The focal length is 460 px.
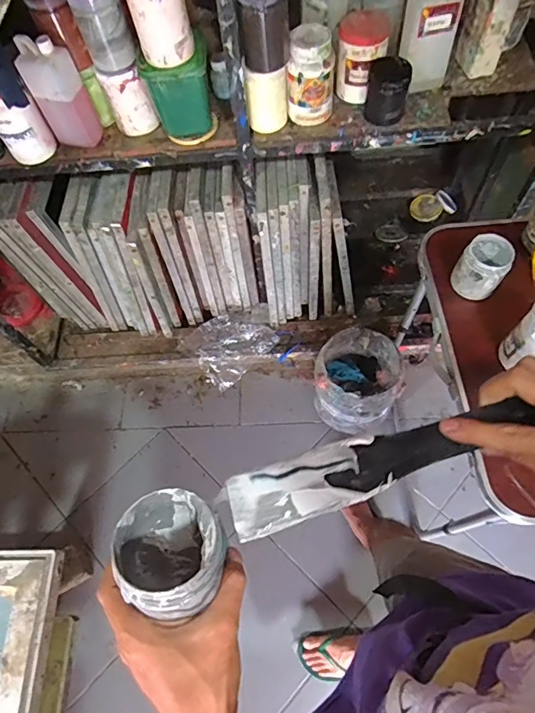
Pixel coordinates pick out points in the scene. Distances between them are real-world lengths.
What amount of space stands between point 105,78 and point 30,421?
1.140m

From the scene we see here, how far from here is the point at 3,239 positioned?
1.165m

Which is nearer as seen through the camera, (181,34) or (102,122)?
(181,34)

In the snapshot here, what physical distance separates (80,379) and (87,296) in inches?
15.09

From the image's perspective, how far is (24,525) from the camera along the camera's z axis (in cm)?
142.6

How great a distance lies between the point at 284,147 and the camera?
100.7cm

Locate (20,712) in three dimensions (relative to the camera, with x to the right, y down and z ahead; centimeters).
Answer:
(-23.1, 33.3, 43.1)

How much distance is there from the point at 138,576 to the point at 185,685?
82 millimetres

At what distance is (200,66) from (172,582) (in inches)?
35.00

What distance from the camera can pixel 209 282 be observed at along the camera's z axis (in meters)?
1.397

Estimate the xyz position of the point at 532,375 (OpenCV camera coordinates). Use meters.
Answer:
(0.187, 0.013, 0.326)

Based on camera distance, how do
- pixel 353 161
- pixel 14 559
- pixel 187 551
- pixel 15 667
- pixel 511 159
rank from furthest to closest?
1. pixel 353 161
2. pixel 511 159
3. pixel 14 559
4. pixel 15 667
5. pixel 187 551

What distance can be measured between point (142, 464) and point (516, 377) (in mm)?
1352

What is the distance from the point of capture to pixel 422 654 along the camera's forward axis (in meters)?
0.401

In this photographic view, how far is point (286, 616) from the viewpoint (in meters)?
1.291

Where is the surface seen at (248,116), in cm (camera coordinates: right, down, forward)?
(-4.0, -50.4, 96.9)

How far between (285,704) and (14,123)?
59.58 inches

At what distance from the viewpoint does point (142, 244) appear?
1.172 meters

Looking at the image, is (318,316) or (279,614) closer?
(279,614)

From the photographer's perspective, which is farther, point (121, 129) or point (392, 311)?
point (392, 311)

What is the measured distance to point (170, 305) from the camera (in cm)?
145.5

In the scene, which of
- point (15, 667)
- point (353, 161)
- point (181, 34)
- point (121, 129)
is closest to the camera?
point (15, 667)

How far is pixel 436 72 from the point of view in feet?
3.238
